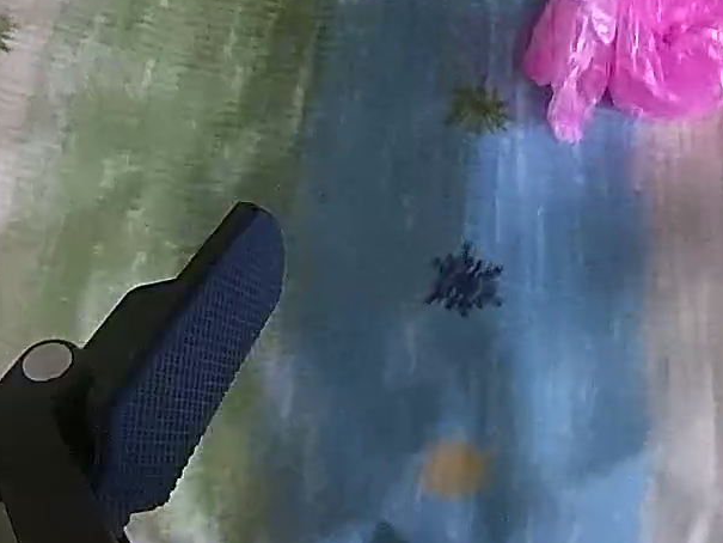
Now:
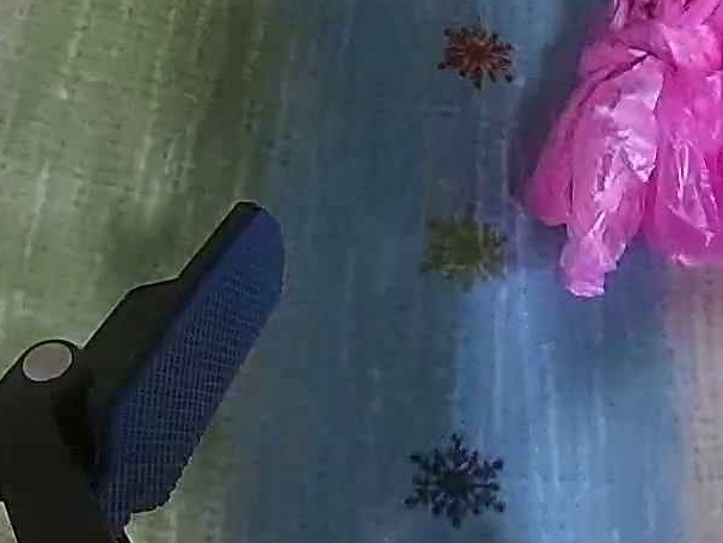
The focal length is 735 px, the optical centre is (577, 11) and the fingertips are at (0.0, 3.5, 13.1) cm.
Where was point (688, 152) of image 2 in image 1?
[638, 23]
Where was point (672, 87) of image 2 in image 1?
out of view
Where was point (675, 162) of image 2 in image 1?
[629, 31]
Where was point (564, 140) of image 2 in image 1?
[550, 18]
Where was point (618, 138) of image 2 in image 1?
[586, 11]
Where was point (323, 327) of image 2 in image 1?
[367, 168]
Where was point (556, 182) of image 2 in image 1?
[544, 49]
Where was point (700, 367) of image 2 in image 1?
[660, 207]
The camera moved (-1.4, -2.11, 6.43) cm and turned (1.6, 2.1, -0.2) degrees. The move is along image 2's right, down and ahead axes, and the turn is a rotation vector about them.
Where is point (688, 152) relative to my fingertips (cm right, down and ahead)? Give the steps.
Same point in image 1: (638, 23)
Lens distortion: small
Without the rotation = (638, 23) rotated by (-1.6, -2.1, 0.2) degrees = (611, 44)
Disparity in y = 44 − 152 = -108 px
Pixels from centre = 44 − 11 = 33 px
Depth = (focal length × move down − pixels from centre × move ahead) / disparity = (735 × (-2.11) − 33 × 6.43) / (-108) = (-1550.85 − 212.19) / (-108) = -1763.04 / (-108) = 16.3 cm
Right of the camera = (x − centre x) × depth / focal length = (688 − 577) × 16.3 / 735 = 2.5 cm
Down from the camera = (y − centre y) × depth / focal length = (152 − 11) × 16.3 / 735 = 3.1 cm
From the fingertips = (right, down, depth) − fingertips = (2.5, 3.1, 16.3) − (0.0, 3.5, 13.1) = (2.5, -0.4, 3.2) cm
Between the fingers? no
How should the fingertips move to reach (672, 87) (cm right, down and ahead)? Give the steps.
Same point in image 1: out of view, so can't triangulate
Estimated depth ≈ 16.3 cm
Right of the camera = (x − centre x) × depth / focal length = (672 − 577) × 16.3 / 735 = 2.1 cm
Down from the camera = (y − centre y) × depth / focal length = (87 − 11) × 16.3 / 735 = 1.7 cm
From the fingertips = (right, down, depth) − fingertips = (2.1, 1.7, 16.3) − (0.0, 3.5, 13.1) = (2.1, -1.8, 3.2) cm
Between the fingers? no
